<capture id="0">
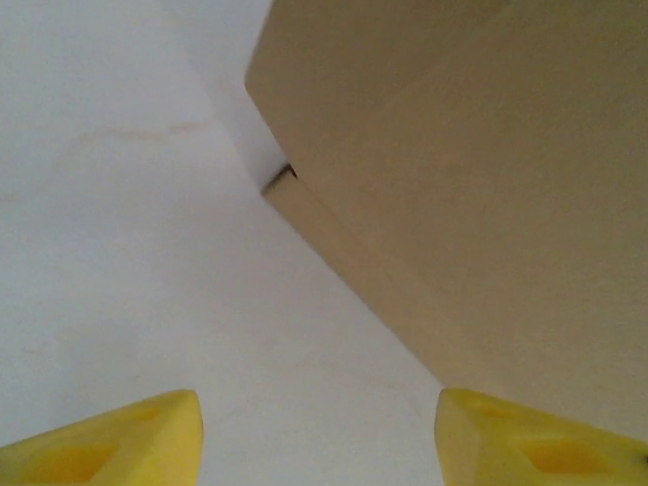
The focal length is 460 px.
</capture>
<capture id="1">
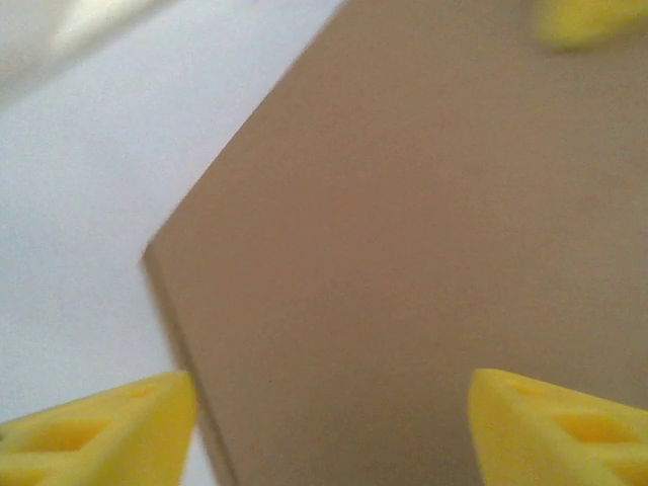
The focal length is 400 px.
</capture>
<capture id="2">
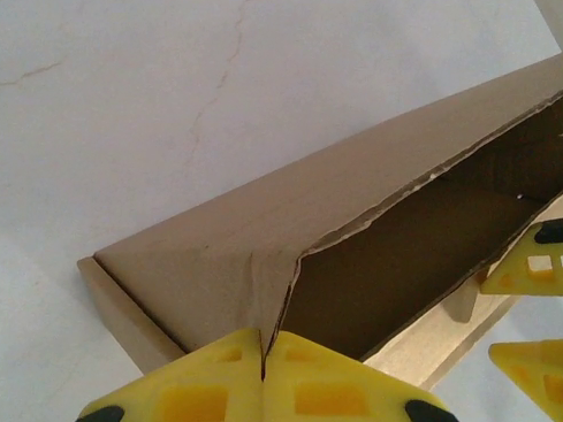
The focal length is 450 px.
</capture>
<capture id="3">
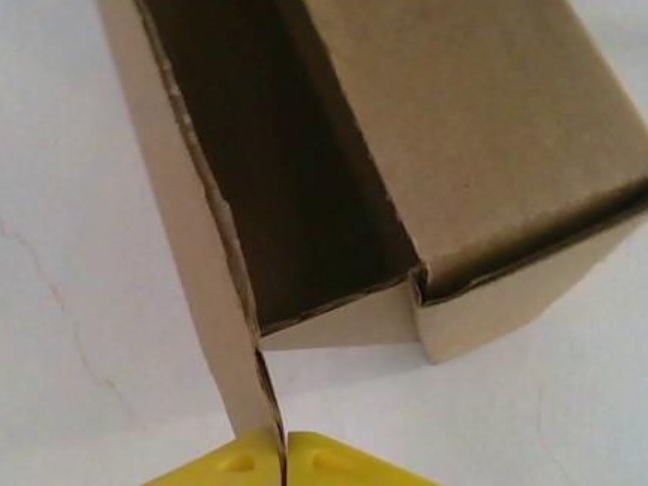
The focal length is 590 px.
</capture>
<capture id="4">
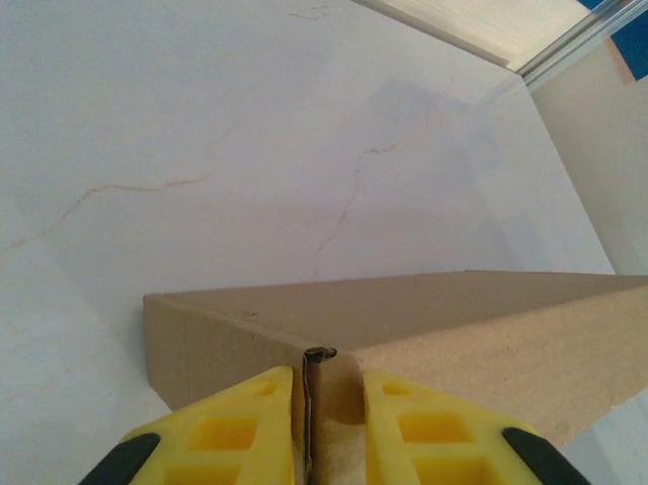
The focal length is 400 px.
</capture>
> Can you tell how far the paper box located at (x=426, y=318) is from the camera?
132 millimetres
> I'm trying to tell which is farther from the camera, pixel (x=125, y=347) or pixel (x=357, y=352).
pixel (x=125, y=347)
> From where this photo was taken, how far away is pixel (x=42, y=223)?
216 millimetres
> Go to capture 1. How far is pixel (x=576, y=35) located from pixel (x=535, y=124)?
34 millimetres
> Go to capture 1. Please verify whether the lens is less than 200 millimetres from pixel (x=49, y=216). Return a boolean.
false
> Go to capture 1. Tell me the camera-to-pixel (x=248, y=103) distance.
349 millimetres
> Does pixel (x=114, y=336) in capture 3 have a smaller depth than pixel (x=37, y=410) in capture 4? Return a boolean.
false
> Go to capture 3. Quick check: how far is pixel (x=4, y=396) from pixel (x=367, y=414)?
200 millimetres
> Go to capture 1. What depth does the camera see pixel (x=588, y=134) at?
134 millimetres
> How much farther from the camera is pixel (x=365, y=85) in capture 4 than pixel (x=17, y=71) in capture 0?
208 millimetres
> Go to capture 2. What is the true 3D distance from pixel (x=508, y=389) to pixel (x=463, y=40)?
369 millimetres
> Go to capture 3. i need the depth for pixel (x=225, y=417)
279 millimetres
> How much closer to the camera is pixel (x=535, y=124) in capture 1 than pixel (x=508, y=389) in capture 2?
256 millimetres
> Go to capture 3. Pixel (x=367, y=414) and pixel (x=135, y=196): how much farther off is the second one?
55 millimetres
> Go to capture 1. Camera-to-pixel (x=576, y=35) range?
141 millimetres
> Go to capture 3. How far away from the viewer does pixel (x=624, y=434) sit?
240 millimetres
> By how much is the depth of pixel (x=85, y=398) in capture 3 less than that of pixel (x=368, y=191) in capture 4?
76 millimetres
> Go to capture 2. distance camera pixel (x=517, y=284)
195 millimetres
